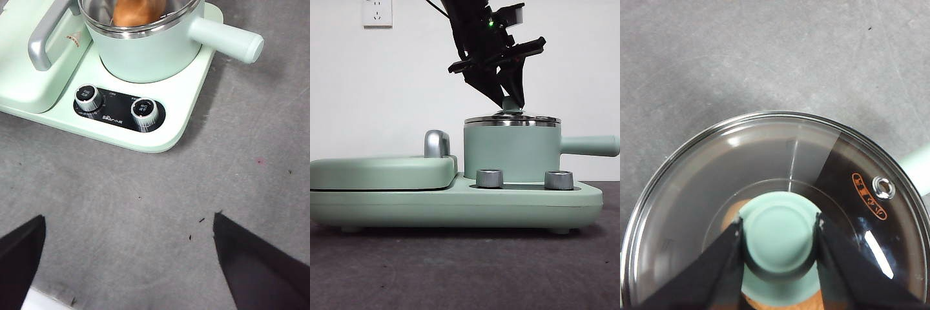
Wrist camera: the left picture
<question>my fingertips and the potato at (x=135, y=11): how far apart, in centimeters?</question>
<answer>31</answer>
